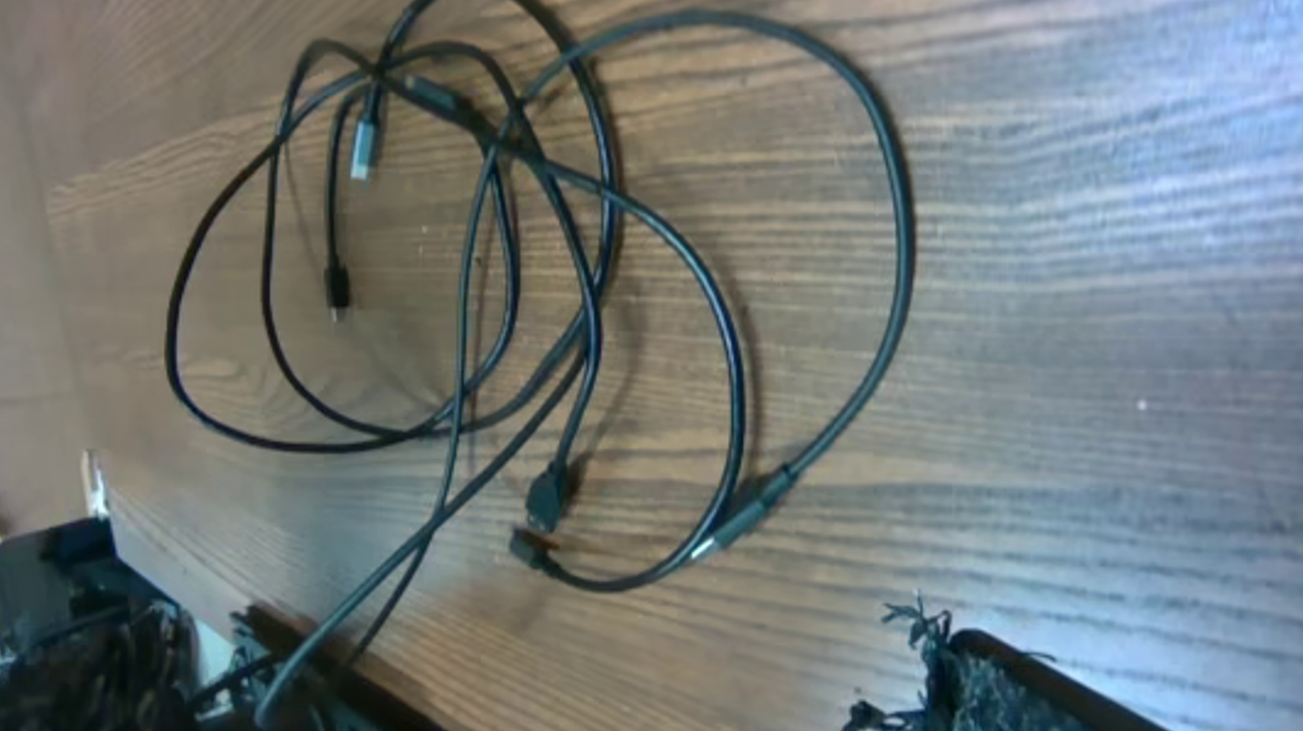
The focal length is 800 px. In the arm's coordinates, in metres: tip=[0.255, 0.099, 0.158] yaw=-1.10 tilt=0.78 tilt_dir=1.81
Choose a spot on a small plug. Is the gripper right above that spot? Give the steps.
Small plug: at (550, 486)
Going straight down, the gripper lands at: (994, 390)
Gap right in the picture: about -0.158 m
Gap up in the picture: about -0.072 m
Picture right, in the arm's axes = (cos(yaw), sin(yaw)) = (cos(-1.10), sin(-1.10)) = (0.454, -0.891)
Picture up, in the arm's axes = (-sin(yaw), cos(yaw)) = (0.891, 0.454)
Move = gap right * picture right + gap up * picture up = -0.158 * (0.454, -0.891) + (-0.072) * (0.891, 0.454) = (-0.136, 0.108) m
Target = tip + move = (0.255, 0.099) + (-0.136, 0.108) = (0.119, 0.207) m
Length of the move = sqrt((-0.136)^2 + 0.108^2) = 0.174 m
Lined up (within 0.02 m)? 0.174 >= 0.02, so no
